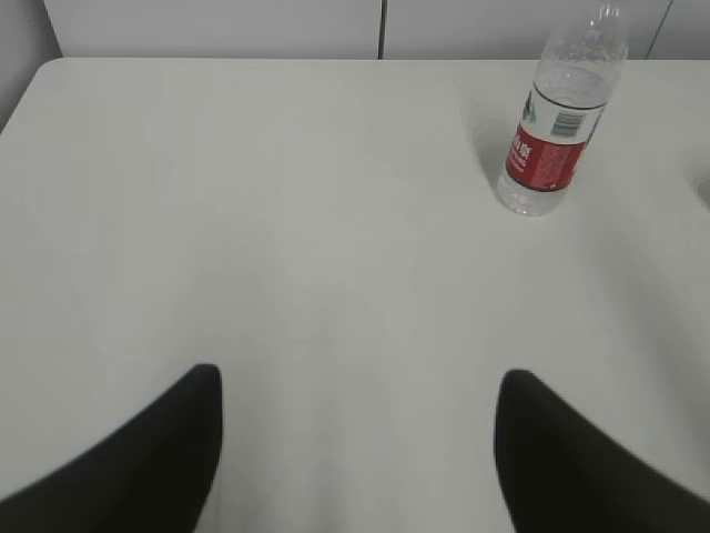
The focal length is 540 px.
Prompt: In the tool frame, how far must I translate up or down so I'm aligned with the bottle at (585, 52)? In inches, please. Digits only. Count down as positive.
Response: -2.5

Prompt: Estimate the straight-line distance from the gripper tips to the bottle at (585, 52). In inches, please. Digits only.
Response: 15.0

